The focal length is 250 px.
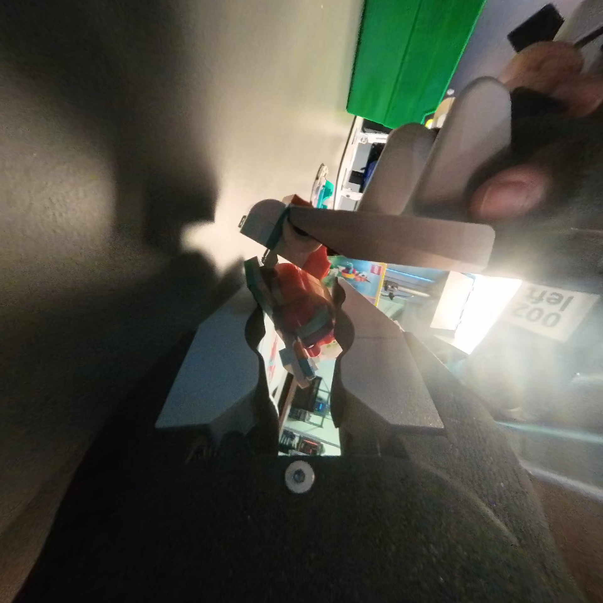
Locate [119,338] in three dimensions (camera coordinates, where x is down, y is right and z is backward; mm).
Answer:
(9, -46, -63)

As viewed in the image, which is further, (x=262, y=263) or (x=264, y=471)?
(x=262, y=263)

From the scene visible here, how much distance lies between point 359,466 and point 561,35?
7.06 inches

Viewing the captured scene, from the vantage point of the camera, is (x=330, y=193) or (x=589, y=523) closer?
(x=330, y=193)

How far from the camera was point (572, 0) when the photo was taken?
0.870 m

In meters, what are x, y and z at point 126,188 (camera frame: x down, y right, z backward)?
(-0.024, -0.037, -0.054)

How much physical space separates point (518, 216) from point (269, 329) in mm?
168

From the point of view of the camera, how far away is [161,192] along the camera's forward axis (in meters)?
0.064

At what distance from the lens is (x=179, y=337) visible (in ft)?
0.297

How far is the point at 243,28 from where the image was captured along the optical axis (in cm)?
7.6

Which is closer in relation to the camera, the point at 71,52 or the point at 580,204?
the point at 71,52

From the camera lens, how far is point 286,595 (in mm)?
37

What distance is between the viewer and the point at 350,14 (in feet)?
0.658

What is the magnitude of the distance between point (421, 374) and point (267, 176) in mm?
114

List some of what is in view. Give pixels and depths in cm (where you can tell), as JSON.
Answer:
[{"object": "lego box", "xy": [355, 277]}, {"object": "green sheet", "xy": [408, 58], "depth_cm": 25.7}, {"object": "bright light", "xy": [483, 303], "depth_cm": 65.5}, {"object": "red model", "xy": [300, 310], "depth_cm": 10.3}]

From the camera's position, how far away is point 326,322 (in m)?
0.106

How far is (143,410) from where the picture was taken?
2.63 inches

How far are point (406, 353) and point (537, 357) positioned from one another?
0.368 ft
